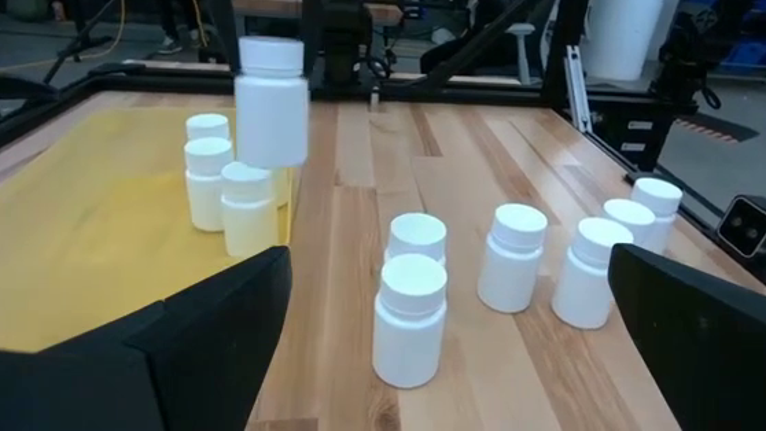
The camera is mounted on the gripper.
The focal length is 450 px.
Quick sanity check: is the bottle at (x=516, y=236) closer than 50 centimeters to the end effector tips? (yes/no) Yes.
